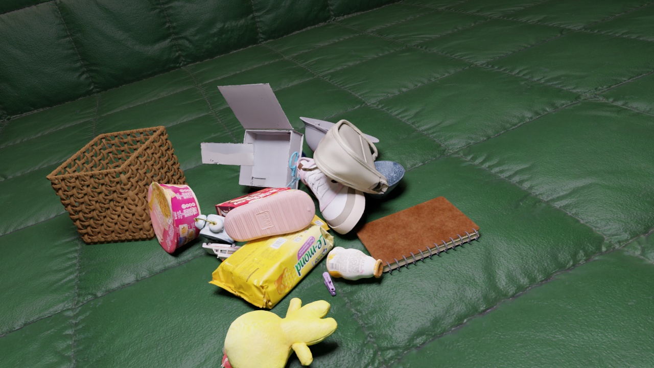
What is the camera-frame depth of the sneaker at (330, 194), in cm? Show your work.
Opposite edges: (297, 165), (364, 210)
Real size across the line of sight ≈ 19.5 cm
Apparent size = √((364 - 297)² + (210 - 165)²) = 81 px
Focal length ≈ 470 px
Distance from the camera = focal length × real size / apparent size = 470 × 19.5 / 81 = 113.1 cm
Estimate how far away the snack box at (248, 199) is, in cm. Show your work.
Opposite edges: (216, 212), (290, 188)
Real size across the line of sight ≈ 19.4 cm
Apparent size = √((290 - 216)² + (212 - 188)²) = 78 px
Distance from the camera = focal length × real size / apparent size = 470 × 19.4 / 78 = 116.9 cm
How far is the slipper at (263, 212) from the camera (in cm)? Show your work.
Opposite edges: (224, 228), (315, 205)
Real size across the line of sight ≈ 20.2 cm
Apparent size = √((315 - 224)² + (228 - 205)²) = 94 px
Distance from the camera = focal length × real size / apparent size = 470 × 20.2 / 94 = 101.0 cm
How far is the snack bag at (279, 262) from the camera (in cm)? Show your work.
Opposite edges: (236, 296), (316, 216)
Real size across the line of sight ≈ 24.1 cm
Apparent size = √((316 - 236)² + (296 - 216)²) = 113 px
Distance from the camera = focal length × real size / apparent size = 470 × 24.1 / 113 = 100.2 cm
